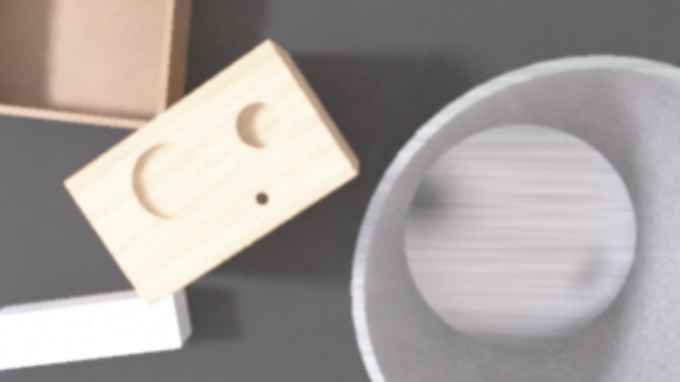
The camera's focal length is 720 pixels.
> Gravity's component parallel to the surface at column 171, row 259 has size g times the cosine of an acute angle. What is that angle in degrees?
90
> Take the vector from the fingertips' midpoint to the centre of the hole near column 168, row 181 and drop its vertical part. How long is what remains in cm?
8
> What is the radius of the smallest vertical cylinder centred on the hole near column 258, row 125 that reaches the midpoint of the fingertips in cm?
8
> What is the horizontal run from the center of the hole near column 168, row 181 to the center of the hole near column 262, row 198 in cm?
3
